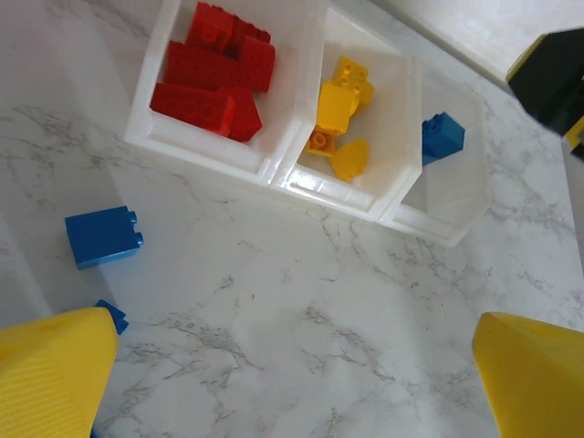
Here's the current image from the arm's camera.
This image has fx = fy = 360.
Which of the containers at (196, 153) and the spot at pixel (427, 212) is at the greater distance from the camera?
That would be the spot at pixel (427, 212).
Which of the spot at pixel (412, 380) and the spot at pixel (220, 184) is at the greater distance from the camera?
That would be the spot at pixel (412, 380).
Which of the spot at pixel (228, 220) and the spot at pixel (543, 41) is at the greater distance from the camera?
That would be the spot at pixel (228, 220).
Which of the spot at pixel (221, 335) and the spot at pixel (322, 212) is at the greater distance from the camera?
That would be the spot at pixel (322, 212).
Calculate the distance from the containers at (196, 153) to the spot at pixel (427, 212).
roughly 30.0 cm
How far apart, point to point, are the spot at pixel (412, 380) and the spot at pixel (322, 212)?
Close to 20.2 cm.
